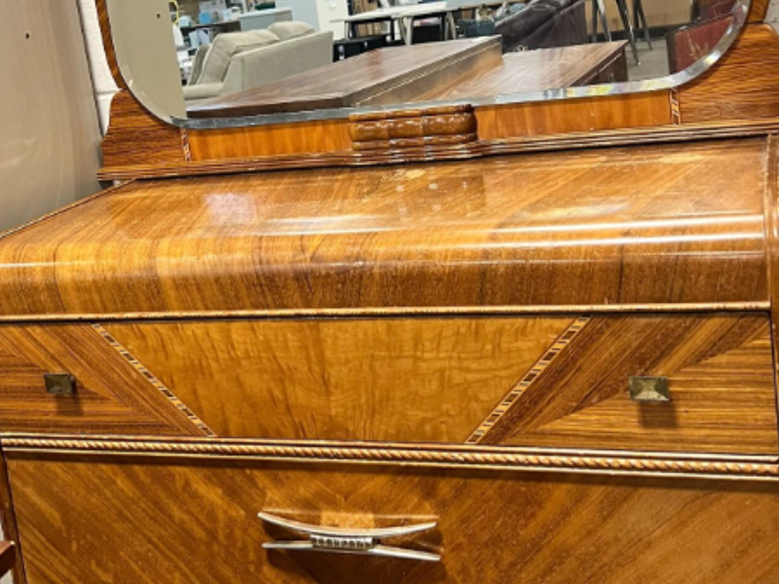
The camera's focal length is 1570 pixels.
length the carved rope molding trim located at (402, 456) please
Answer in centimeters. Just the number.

100

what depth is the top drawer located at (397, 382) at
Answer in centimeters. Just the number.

204

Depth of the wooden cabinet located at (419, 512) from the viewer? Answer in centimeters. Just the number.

206

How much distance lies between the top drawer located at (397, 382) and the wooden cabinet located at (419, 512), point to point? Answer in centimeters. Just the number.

18

